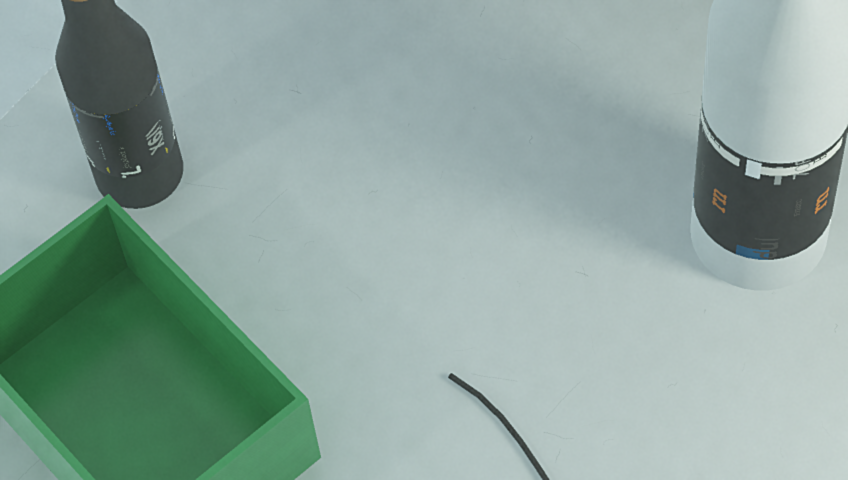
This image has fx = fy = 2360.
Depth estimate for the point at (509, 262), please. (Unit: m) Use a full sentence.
Measured from the camera, the point at (509, 262) is 1.53 m away.
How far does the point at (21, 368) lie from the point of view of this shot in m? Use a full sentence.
From the lens, the point at (21, 368) is about 1.50 m away.
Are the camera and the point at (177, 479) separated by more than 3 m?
no
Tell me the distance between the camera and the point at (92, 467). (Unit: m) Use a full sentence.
In this image, the depth of the point at (92, 467) is roughly 1.47 m.
